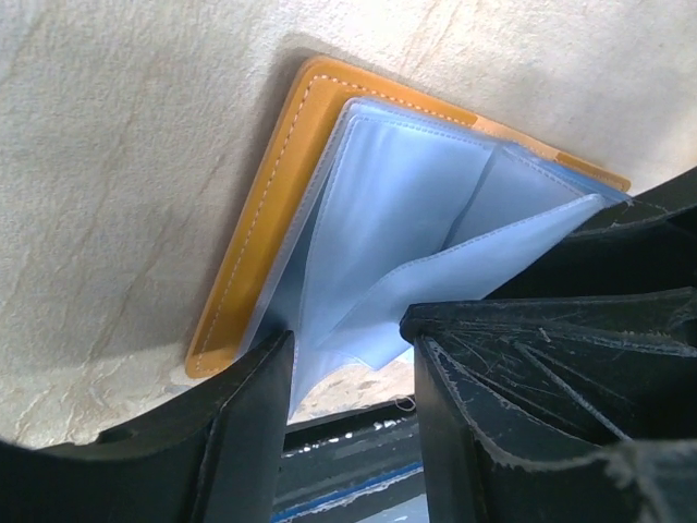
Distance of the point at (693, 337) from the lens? 0.100 m
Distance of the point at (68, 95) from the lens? 0.089 m
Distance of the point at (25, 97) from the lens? 0.086 m
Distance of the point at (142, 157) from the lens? 0.102 m
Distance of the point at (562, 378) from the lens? 0.128 m
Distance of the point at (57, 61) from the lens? 0.085 m
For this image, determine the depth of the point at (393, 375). 0.219 m
